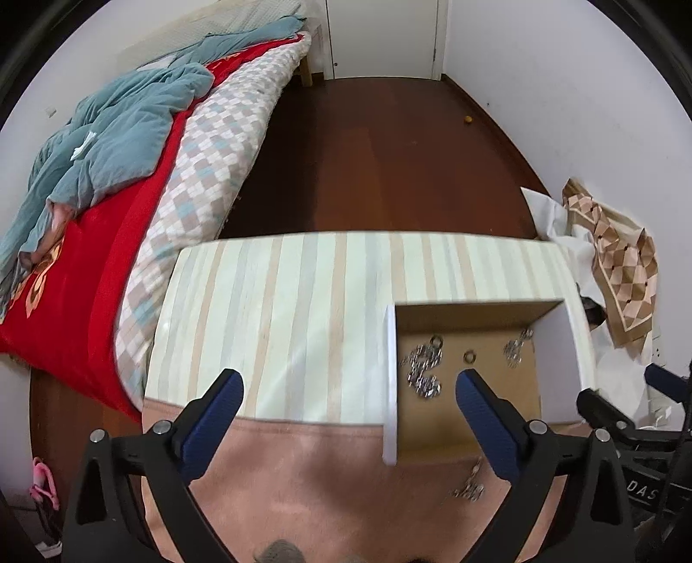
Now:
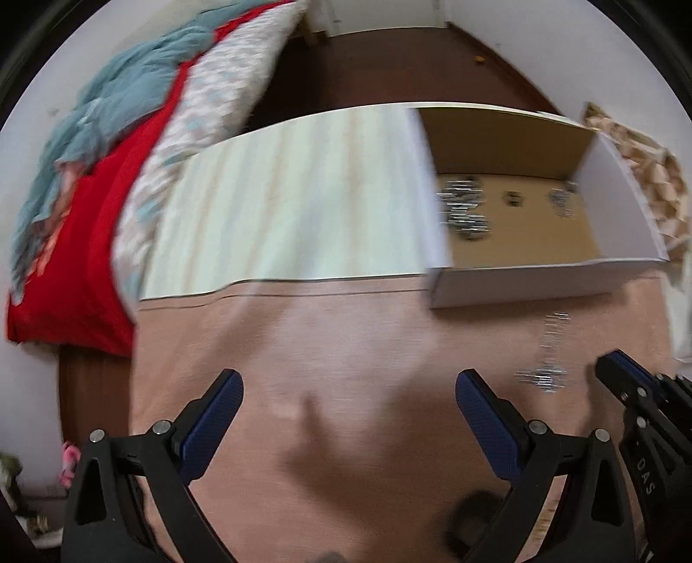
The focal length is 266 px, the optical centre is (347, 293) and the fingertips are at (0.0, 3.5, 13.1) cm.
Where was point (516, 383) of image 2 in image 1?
[448, 500]
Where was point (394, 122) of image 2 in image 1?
[375, 268]
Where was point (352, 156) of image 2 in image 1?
[335, 306]
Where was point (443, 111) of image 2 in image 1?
[413, 307]
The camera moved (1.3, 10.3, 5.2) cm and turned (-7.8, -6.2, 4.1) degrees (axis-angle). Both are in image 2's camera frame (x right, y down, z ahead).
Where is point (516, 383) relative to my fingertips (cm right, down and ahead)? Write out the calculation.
Same point in image 1: (448, 500)
Lens distortion: too large to triangulate
Estimated depth ≈ 14.6 cm
Right of the camera ≈ 11.4 cm
Down from the camera ≈ 6.1 cm
From the fingertips = (right, down, depth) - fingertips = (11.4, 6.1, 14.6) - (0.0, 3.5, 13.1) = (11.4, 2.6, 1.5) cm
Between the fingers? no
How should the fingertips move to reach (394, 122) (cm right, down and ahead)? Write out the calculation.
Same point in image 1: (375, 268)
Lens distortion: too large to triangulate
Estimated depth ≈ 23.5 cm
Right of the camera ≈ 4.9 cm
Down from the camera ≈ -18.1 cm
From the fingertips = (right, down, depth) - fingertips = (4.9, -18.1, 23.5) - (0.0, 3.5, 13.1) = (4.9, -21.6, 10.4) cm
Between the fingers? no
